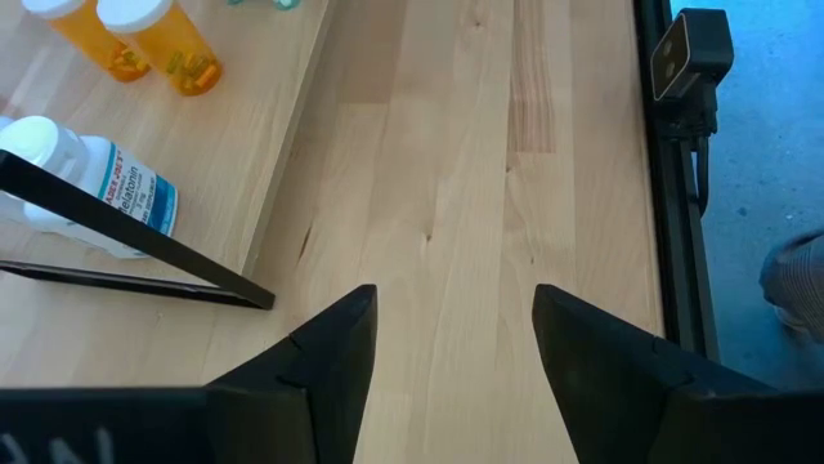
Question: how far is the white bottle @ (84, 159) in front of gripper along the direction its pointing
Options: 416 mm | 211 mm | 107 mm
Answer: 107 mm

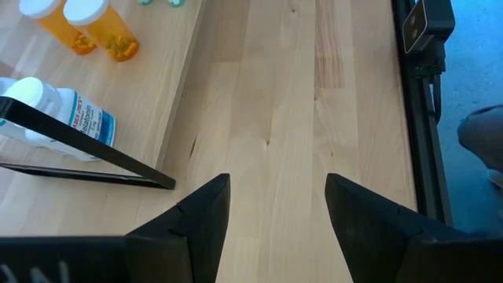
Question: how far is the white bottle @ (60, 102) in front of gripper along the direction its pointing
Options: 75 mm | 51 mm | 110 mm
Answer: 110 mm

